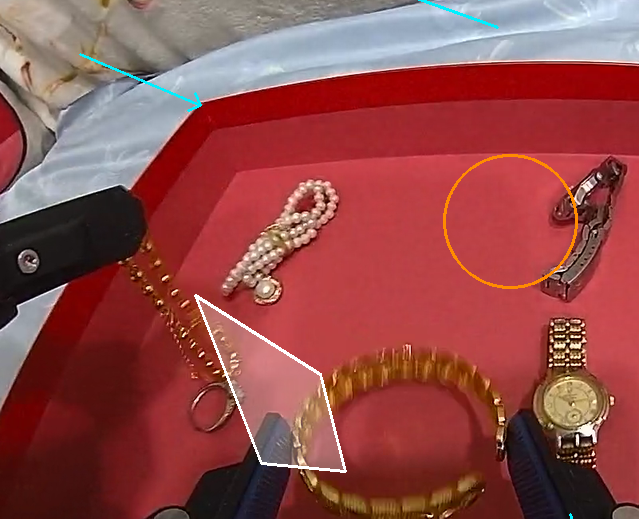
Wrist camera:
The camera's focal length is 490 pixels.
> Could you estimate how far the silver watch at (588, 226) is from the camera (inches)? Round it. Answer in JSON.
{"result_in": 6}
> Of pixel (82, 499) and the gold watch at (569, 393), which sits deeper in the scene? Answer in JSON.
{"result": "pixel (82, 499)"}
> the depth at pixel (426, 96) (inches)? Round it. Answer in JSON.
{"result_in": 8}
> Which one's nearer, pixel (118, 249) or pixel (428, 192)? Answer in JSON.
{"result": "pixel (118, 249)"}
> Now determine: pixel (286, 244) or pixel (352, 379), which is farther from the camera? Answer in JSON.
{"result": "pixel (286, 244)"}
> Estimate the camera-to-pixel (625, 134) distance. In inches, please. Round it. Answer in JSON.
{"result_in": 7}
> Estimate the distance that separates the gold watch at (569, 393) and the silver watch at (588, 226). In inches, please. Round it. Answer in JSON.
{"result_in": 3}
